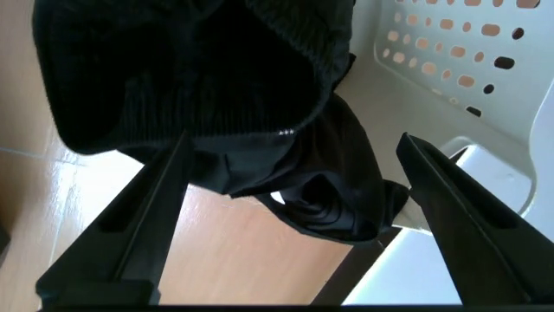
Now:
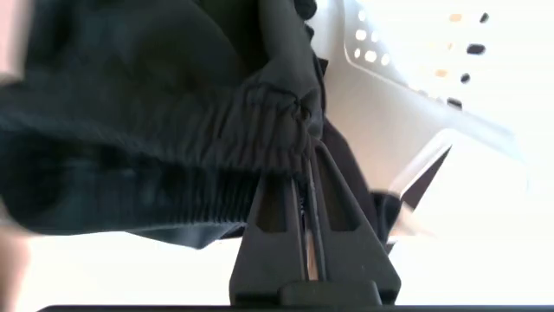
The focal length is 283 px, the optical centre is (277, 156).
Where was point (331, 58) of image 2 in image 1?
[360, 55]
